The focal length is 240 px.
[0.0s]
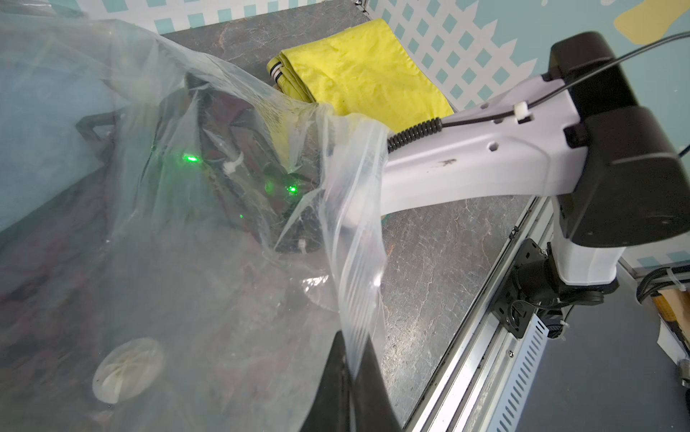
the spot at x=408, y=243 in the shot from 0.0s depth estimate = 16.8 inches.
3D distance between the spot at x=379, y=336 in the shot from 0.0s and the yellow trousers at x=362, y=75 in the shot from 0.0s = 15.4 inches.
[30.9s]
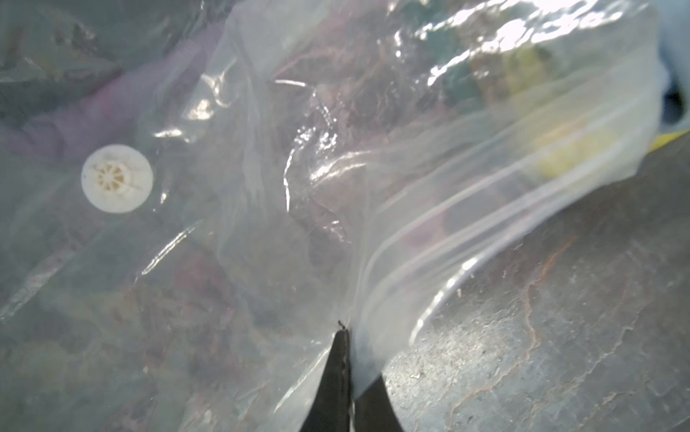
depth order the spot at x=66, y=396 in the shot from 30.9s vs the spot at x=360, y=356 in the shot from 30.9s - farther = The spot at x=66, y=396 in the shot from 30.9s.
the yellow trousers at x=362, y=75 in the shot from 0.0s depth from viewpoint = 16.1 inches.
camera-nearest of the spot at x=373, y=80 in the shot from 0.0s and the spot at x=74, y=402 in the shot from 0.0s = The spot at x=74, y=402 in the shot from 0.0s.
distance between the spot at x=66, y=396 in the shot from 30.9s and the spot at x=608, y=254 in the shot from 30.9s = 18.5 inches.
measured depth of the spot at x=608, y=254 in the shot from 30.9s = 9.1 inches.
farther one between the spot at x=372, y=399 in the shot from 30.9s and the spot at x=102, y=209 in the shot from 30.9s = The spot at x=102, y=209 in the shot from 30.9s.
